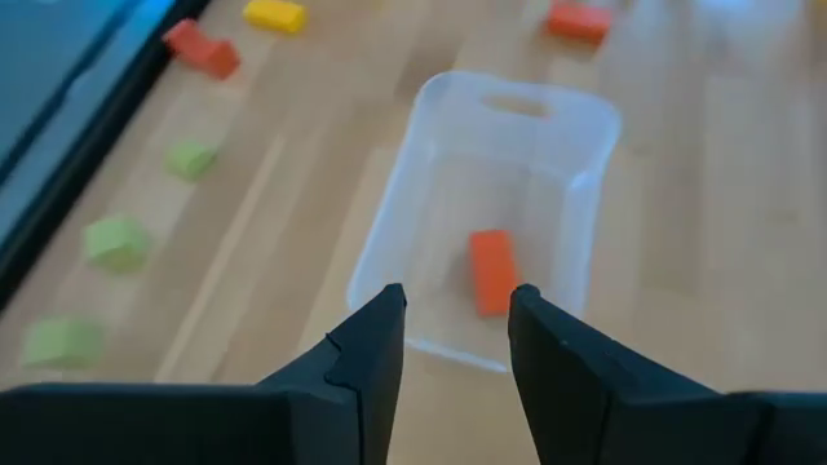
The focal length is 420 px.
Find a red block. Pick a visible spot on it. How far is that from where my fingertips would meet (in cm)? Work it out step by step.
Where the fingertips would meet: pixel (455, 308), depth ≈ 11.0 cm
Red block: pixel (208, 53), depth ≈ 40.7 cm
Forward = object depth - fingertip depth = 40.7 - 11.0 = 29.7 cm
Right of the fingertips ≈ -21.5 cm
Down from the fingertips ≈ -19.8 cm
Total distance = √(forward² + right² + down²) = √(29.7² + (-21.5)² + (-19.8)²) = 41.7 cm
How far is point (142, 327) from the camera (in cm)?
32.1
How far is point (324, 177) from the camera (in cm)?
37.3
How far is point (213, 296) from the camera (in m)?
0.330
